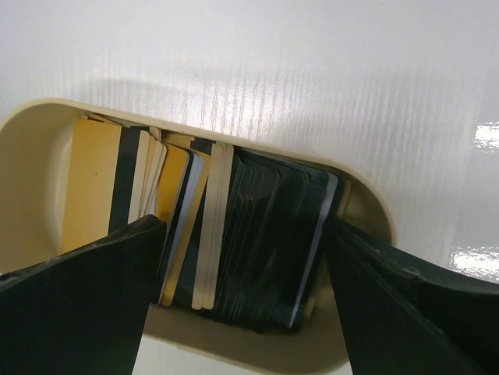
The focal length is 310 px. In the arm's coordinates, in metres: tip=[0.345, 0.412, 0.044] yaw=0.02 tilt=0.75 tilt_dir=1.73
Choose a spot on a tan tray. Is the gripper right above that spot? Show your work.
Tan tray: at (31, 156)
Where the gripper would land: (244, 225)
Error right in the picture ≈ -0.110 m
Error up in the picture ≈ 0.032 m
Picture right, in the arm's axes = (cos(yaw), sin(yaw)) = (cos(0.02), sin(0.02)) = (1.000, 0.020)
Picture up, in the arm's axes = (-sin(yaw), cos(yaw)) = (-0.020, 1.000)
Move = error right × picture right + error up × picture up = -0.110 × (1.000, 0.020) + 0.032 × (-0.020, 1.000) = (-0.111, 0.030) m
Goal = tip + move = (0.345, 0.412) + (-0.111, 0.030) = (0.234, 0.442) m
Distance to move = √((-0.111)² + 0.030²) = 0.115 m
Lined up (within 0.02 m)? 0.115 ≥ 0.02, so no
